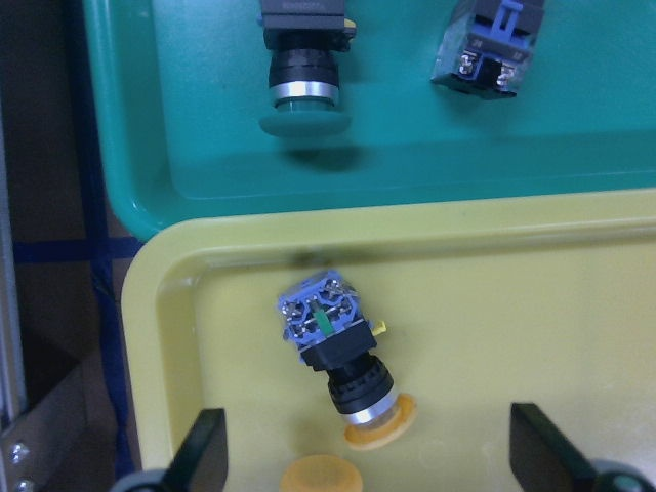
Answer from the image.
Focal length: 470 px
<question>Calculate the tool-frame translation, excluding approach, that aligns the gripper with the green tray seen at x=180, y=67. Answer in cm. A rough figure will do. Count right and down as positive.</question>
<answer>-8, -14</answer>
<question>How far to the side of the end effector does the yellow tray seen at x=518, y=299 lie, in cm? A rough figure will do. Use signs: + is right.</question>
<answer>9</answer>
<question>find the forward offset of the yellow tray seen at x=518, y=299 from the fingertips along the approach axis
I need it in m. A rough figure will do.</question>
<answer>0.10</answer>
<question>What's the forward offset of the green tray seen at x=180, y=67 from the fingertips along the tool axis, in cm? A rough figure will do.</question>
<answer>8</answer>
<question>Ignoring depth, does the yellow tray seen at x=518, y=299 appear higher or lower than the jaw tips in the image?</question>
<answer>higher</answer>
